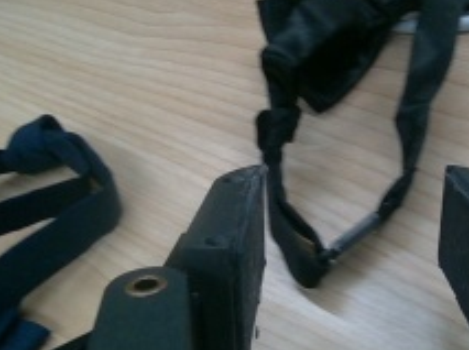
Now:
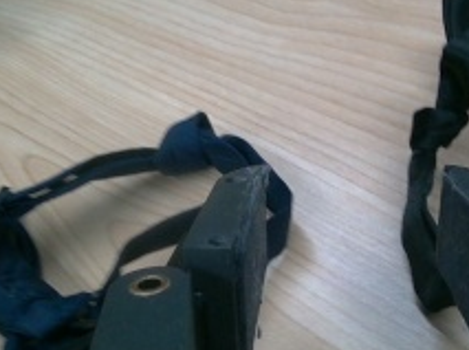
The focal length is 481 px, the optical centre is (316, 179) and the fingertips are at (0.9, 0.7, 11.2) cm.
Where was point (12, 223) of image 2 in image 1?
out of view
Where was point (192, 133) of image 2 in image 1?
[36, 133]
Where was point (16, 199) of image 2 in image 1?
out of view
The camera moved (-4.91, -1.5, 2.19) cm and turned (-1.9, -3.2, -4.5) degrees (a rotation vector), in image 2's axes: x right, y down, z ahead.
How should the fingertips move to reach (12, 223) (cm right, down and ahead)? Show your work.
In image 1: out of view, so can't triangulate
Estimated depth ≈ 14.9 cm
Right of the camera = (x − centre x) × depth / focal length = (12 − 316) × 14.9 / 481 = -9.4 cm
Down from the camera = (y − centre y) × depth / focal length = (223 − 179) × 14.9 / 481 = 1.4 cm
Offset = (right, down, depth) − fingertips = (-9.4, 1.4, 14.9) − (0.9, 0.7, 11.2) = (-10.3, 0.7, 3.7) cm
Between the fingers? no
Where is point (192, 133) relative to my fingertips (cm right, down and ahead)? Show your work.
In image 1: (36, 133)
Lens distortion: small
With the camera's turn undone = (36, 133) rotated by (1.9, 3.2, 4.5) degrees = (75, 98)
Disparity in x = 75 − 192 = -117 px
Pixels from centre = 75 − 316 = -241 px
Depth = (focal length × move right − pixels from centre × move ahead) / disparity = (481 × (-4.91) − (-241) × 2.19) / (-117) = (-2361.71 − (-527.79)) / (-117) = -1833.92 / (-117) = 15.7 cm
Right of the camera = (x − centre x) × depth / focal length = (192 − 316) × 15.7 / 481 = -4.0 cm
Down from the camera = (y − centre y) × depth / focal length = (133 − 179) × 15.7 / 481 = -1.5 cm
Offset = (right, down, depth) − fingertips = (-4.0, -1.5, 15.7) − (0.9, 0.7, 11.2) = (-4.9, -2.2, 4.5) cm
Between the fingers? no
